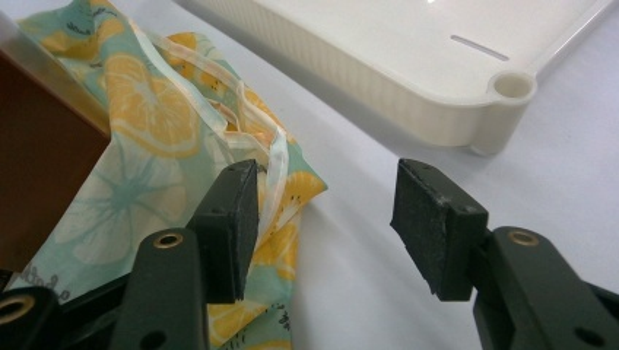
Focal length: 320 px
> What distance separates pixel (x=333, y=302) from the camera? Answer in a sentence.
Measured from the camera, pixel (x=333, y=302) is 13.7 cm away.
> Which of pixel (x=500, y=174) and pixel (x=19, y=67) is at the front, depth-wise? Answer in a sentence.
From the camera's viewpoint, the closer of pixel (x=500, y=174) and pixel (x=19, y=67) is pixel (x=19, y=67).
> Estimate the camera's range to pixel (x=498, y=114). Answer in a sentence.
The camera sees pixel (x=498, y=114) at a depth of 13.0 cm.
> Depth check: which is nearer the camera, pixel (x=427, y=315) or pixel (x=466, y=232)? Answer in a sentence.
The nearer to the camera, of pixel (x=427, y=315) and pixel (x=466, y=232), is pixel (x=466, y=232).
> Judge whether pixel (x=64, y=96) lies more than 12 cm away from the camera. True or false?
false
> What's the spatial distance between pixel (x=333, y=302) and pixel (x=427, y=315)? Answer in a sentence.
From pixel (x=333, y=302) to pixel (x=427, y=315) it is 3.8 cm.
